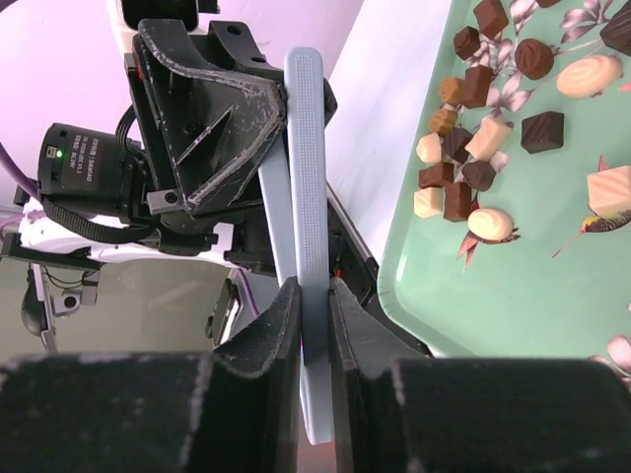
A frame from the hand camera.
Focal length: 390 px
(1) Given the point at (x=149, y=213) and the point at (x=379, y=231), return the one farther from the camera.
Solution: point at (x=379, y=231)
(2) Is the chocolate at (x=471, y=148) less than 580mm out from the lens? Yes or no? Write "absent" for anything that's not in the picture.
Solution: Yes
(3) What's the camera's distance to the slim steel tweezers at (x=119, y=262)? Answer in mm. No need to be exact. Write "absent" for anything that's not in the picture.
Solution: absent
